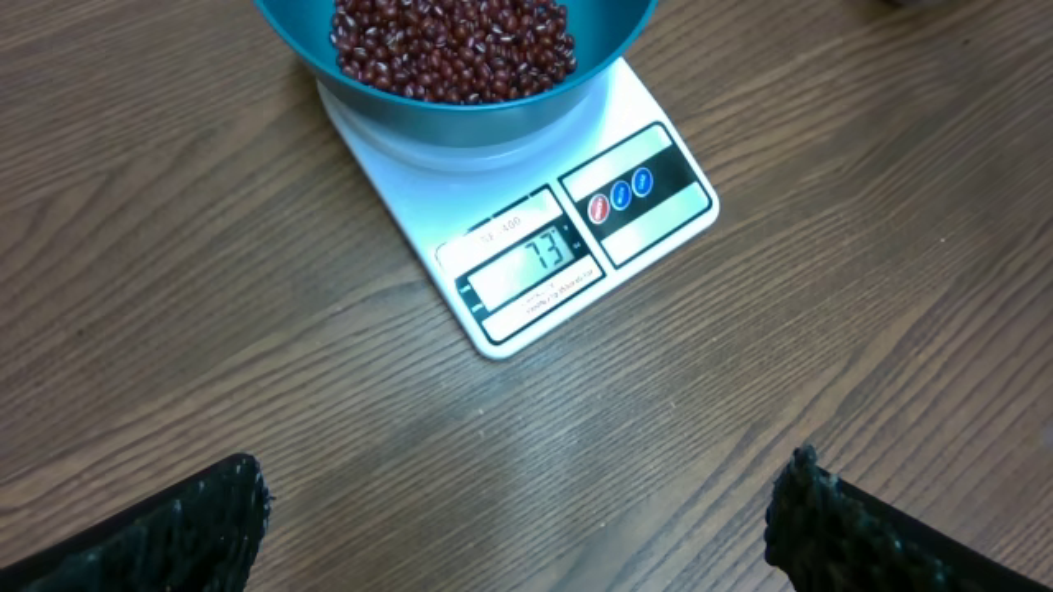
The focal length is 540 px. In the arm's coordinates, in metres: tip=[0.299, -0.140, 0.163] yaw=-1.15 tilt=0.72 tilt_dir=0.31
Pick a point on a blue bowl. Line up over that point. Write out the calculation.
Blue bowl: at (601, 32)
Going straight down, the gripper lands at: (493, 455)
Gap right in the image ≈ 0.044 m
Gap up in the image ≈ 0.195 m
Image right, in the arm's axes = (cos(yaw), sin(yaw)) = (cos(-1.15), sin(-1.15)) = (0.408, -0.913)
Image up, in the arm's axes = (-sin(yaw), cos(yaw)) = (0.913, 0.408)
Move = gap right * image right + gap up * image up = 0.044 * (0.408, -0.913) + 0.195 * (0.913, 0.408) = (0.196, 0.039) m
New position = tip + move = (0.299, -0.140) + (0.196, 0.039) = (0.495, -0.101) m
Distance to move = sqrt(0.196^2 + 0.039^2) = 0.200 m
Lined up already (within 0.02 m)? 0.200 >= 0.02, so no
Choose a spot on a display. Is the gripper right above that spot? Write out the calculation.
Display: at (543, 255)
Going straight down, the gripper lands at: (493, 455)
Gap right in the image ≈ 0.022 m
Gap up in the image ≈ 0.095 m
Image right, in the arm's axes = (cos(yaw), sin(yaw)) = (cos(-1.15), sin(-1.15)) = (0.408, -0.913)
Image up, in the arm's axes = (-sin(yaw), cos(yaw)) = (0.913, 0.408)
Move = gap right * image right + gap up * image up = 0.022 * (0.408, -0.913) + 0.095 * (0.913, 0.408) = (0.096, 0.019) m
New position = tip + move = (0.299, -0.140) + (0.096, 0.019) = (0.395, -0.121) m
Distance to move = sqrt(0.096^2 + 0.019^2) = 0.098 m
Lined up (within 0.02 m)? 0.098 >= 0.02, so no
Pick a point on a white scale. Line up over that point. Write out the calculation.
White scale: at (538, 216)
Going straight down, the gripper lands at: (493, 455)
Gap right in the image ≈ 0.019 m
Gap up in the image ≈ 0.115 m
Image right, in the arm's axes = (cos(yaw), sin(yaw)) = (cos(-1.15), sin(-1.15)) = (0.408, -0.913)
Image up, in the arm's axes = (-sin(yaw), cos(yaw)) = (0.913, 0.408)
Move = gap right * image right + gap up * image up = 0.019 * (0.408, -0.913) + 0.115 * (0.913, 0.408) = (0.113, 0.030) m
New position = tip + move = (0.299, -0.140) + (0.113, 0.030) = (0.412, -0.110) m
Distance to move = sqrt(0.113^2 + 0.030^2) = 0.117 m
Lined up already (within 0.02 m)? 0.117 >= 0.02, so no
